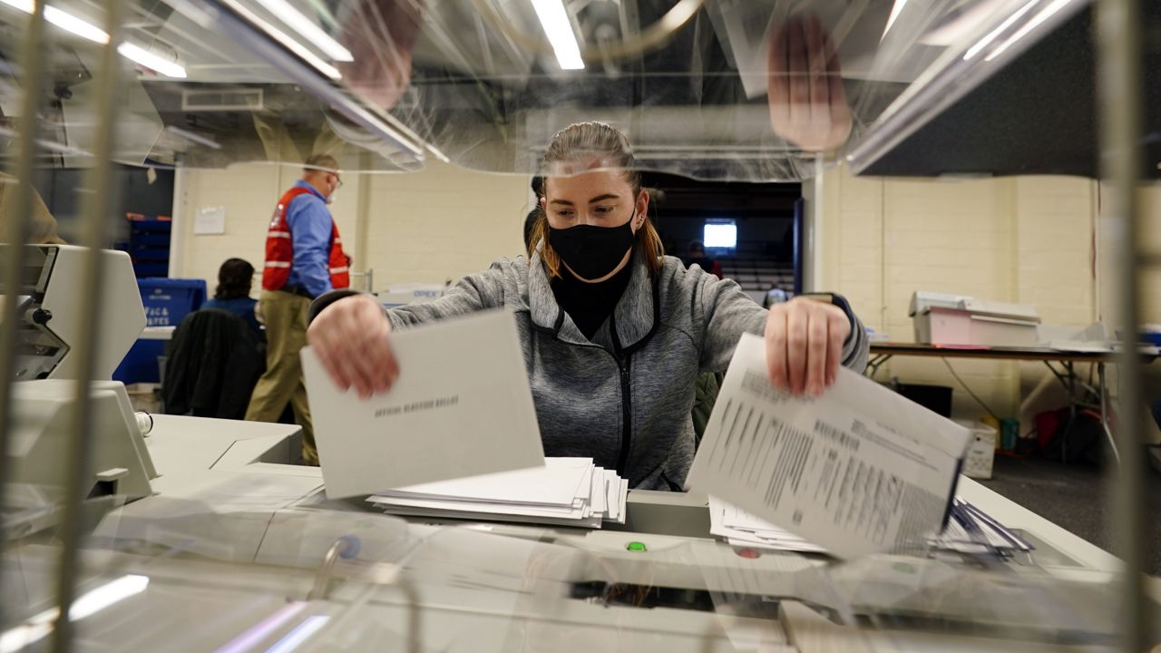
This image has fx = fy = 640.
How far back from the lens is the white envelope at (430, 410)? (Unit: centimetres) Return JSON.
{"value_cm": 62.5}

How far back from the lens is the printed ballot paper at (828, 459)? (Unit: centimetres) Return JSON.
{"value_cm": 61.4}

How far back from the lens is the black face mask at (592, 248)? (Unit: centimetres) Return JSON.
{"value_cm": 104.4}

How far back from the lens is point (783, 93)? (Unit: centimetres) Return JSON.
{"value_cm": 84.9}

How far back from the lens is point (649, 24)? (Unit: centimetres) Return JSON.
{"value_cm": 85.5}

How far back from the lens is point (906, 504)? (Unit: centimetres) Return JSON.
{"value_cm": 61.3}

